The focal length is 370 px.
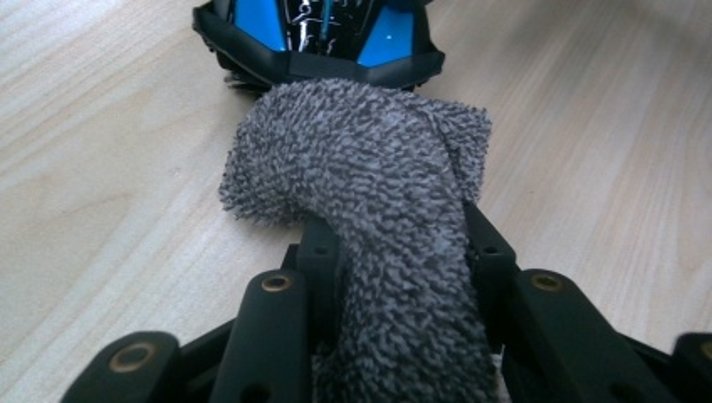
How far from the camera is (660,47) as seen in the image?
0.570 ft

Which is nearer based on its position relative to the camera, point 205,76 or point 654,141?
point 205,76

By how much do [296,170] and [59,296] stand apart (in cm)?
8.0

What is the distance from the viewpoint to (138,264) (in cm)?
10.5

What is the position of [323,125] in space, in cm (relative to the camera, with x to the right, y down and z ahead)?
(-0.7, -1.6, 7.4)

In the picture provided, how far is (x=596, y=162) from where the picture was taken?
14.5 cm

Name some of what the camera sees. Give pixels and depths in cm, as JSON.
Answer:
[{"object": "grey looped cloth", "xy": [370, 209], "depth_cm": 6.6}, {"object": "pale wooden worktop", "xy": [108, 168], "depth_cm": 11.2}, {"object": "soft cloth", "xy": [370, 168], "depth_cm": 6.9}]

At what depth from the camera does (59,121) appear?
0.11 metres

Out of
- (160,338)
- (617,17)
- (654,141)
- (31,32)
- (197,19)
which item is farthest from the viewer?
(617,17)

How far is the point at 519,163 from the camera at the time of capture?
138 millimetres

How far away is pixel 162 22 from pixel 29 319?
0.10 meters

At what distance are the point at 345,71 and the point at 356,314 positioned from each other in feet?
0.22

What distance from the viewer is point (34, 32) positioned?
0.398ft

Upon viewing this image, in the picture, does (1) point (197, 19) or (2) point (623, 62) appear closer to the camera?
(1) point (197, 19)

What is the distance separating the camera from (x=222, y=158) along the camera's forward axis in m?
0.12

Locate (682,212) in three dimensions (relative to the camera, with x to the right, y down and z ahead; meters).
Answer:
(0.131, 0.004, 0.145)

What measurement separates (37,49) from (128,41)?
0.089 ft

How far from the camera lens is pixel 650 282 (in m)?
0.13
